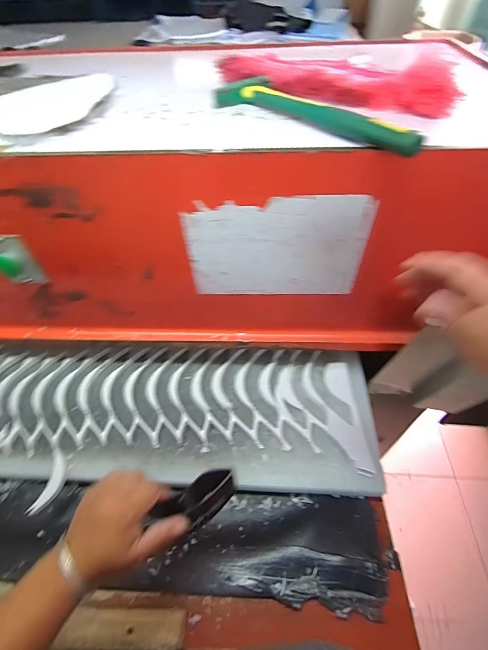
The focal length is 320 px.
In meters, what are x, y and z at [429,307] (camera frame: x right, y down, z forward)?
(0.149, -0.014, 0.258)

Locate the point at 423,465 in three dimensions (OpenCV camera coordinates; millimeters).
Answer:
(871, 683, 1556)

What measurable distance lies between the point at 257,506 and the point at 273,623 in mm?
143

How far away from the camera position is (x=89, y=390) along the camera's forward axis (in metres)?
0.630

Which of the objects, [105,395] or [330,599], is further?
[105,395]

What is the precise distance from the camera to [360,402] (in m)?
0.591

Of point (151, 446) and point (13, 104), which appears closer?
point (13, 104)

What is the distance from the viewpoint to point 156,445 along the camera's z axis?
0.558 metres

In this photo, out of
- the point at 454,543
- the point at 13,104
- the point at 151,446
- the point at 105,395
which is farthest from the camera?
the point at 454,543

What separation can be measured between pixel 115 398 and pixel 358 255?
0.503 m

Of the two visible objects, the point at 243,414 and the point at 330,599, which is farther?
the point at 243,414

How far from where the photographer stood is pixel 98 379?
2.113ft

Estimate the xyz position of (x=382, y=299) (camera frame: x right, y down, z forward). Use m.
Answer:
(0.241, -0.044, 0.560)

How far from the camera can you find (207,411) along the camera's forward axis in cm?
59.0

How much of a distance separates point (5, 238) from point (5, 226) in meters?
0.019

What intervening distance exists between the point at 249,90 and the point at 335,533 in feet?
2.197

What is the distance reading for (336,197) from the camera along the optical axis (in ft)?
1.305

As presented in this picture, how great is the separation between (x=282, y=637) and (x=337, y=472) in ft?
0.724

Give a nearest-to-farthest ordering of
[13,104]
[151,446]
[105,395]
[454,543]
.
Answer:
[13,104], [151,446], [105,395], [454,543]

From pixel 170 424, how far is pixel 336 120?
1.727 feet

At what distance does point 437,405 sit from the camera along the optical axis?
0.726 meters

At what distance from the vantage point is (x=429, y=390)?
1.991 ft

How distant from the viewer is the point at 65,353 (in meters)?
0.687
